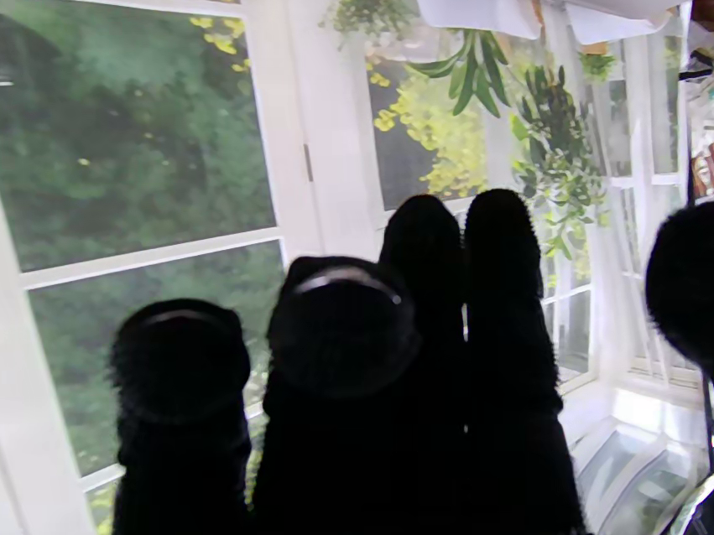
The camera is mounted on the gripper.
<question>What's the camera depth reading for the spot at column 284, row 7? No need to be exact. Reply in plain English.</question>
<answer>The distance from the camera to the spot at column 284, row 7 is 18 in.</answer>
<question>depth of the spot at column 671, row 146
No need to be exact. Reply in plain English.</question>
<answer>In camera coordinates, the spot at column 671, row 146 has a depth of 42 in.</answer>
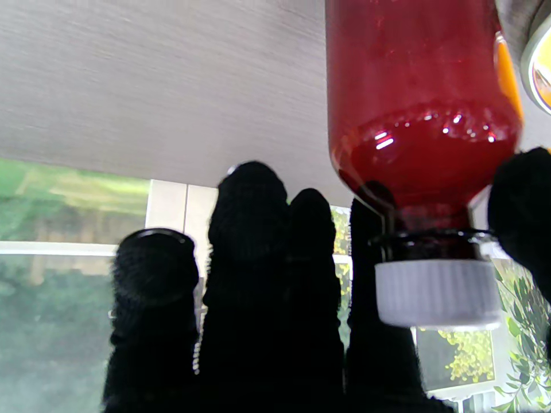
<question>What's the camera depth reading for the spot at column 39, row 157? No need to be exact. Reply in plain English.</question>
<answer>The distance from the camera to the spot at column 39, row 157 is 12 in.</answer>
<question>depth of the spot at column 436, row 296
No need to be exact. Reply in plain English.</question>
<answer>In camera coordinates, the spot at column 436, row 296 has a depth of 3 in.</answer>
